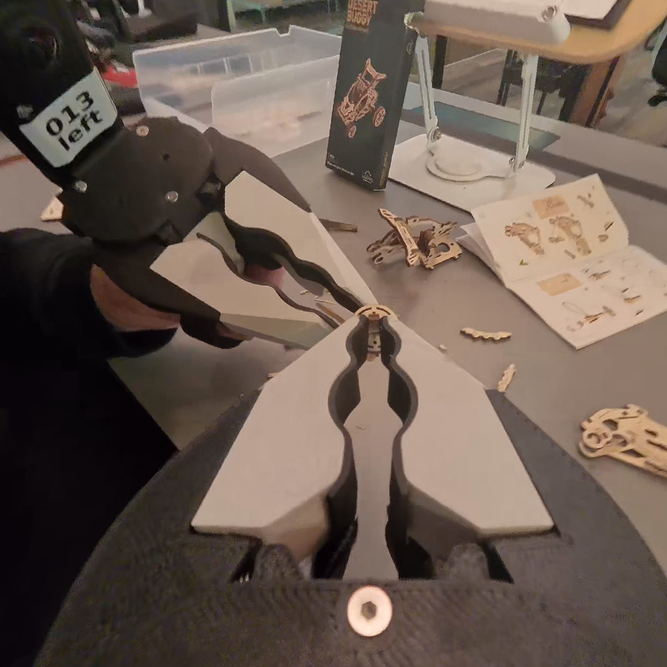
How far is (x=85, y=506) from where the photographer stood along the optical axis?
0.249 meters

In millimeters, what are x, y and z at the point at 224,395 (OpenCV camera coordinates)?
(-78, 48, 284)

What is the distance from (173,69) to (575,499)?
749mm

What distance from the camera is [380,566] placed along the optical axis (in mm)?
194

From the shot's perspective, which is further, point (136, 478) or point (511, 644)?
point (136, 478)

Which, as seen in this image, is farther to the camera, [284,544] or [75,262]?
[75,262]

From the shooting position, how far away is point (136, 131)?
199 mm

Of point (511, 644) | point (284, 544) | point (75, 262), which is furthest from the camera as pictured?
point (75, 262)

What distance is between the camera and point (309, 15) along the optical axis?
4922mm

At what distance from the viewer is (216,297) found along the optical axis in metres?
0.171

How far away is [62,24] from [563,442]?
1.037 ft

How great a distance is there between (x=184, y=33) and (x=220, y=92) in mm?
889

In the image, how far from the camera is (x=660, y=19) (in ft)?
0.921

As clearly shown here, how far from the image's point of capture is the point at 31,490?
248mm

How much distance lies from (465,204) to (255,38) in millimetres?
486

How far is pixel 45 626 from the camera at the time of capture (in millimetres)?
207

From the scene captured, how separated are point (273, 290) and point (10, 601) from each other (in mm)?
219

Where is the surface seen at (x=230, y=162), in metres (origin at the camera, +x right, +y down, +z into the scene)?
(-0.048, -0.082, 0.195)

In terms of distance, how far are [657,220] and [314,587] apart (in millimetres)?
544

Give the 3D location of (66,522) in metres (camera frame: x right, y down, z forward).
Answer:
(-0.161, 0.118, 0.241)

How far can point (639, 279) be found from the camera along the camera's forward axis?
331 mm

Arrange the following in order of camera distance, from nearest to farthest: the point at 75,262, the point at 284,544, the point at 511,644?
1. the point at 511,644
2. the point at 284,544
3. the point at 75,262
